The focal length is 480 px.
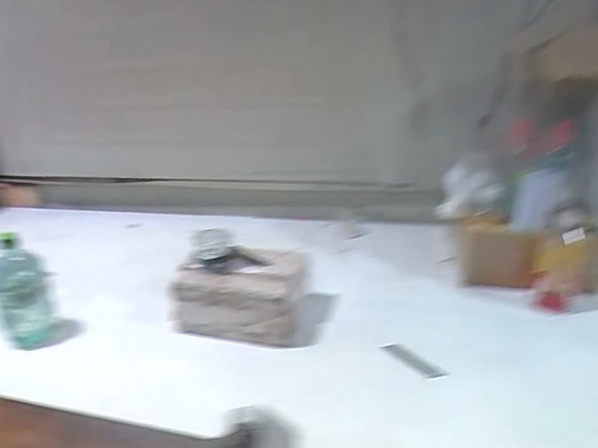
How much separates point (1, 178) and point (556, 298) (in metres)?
1.57

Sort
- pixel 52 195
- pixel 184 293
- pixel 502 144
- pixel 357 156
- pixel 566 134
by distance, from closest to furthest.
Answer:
pixel 184 293 → pixel 566 134 → pixel 502 144 → pixel 357 156 → pixel 52 195

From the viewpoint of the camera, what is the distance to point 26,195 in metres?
1.51

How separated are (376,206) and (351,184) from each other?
0.286ft

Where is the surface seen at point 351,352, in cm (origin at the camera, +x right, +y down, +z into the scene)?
(8.6, 21.1, 80.4)

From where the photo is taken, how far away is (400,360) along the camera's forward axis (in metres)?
0.79

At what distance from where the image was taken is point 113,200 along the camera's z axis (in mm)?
1443

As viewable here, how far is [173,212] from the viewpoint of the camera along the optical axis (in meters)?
1.41

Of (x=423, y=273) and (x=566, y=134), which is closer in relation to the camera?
(x=566, y=134)

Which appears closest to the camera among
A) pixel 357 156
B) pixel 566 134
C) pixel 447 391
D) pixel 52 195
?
pixel 447 391

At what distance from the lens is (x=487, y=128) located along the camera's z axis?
1029mm

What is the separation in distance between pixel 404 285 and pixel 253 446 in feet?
2.41

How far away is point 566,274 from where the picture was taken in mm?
851

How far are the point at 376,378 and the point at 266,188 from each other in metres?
0.70

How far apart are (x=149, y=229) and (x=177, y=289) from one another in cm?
59.2

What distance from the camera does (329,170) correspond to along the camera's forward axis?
127.1 centimetres

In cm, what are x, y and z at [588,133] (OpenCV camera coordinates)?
(47.7, -15.0, 84.1)

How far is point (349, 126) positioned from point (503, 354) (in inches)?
25.29

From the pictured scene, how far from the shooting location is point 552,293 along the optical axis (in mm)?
884

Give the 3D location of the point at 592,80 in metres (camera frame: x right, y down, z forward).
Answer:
(0.489, -0.241, 0.851)

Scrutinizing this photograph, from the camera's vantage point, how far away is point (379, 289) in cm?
97.7

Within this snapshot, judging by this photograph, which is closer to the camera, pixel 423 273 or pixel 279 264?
pixel 279 264
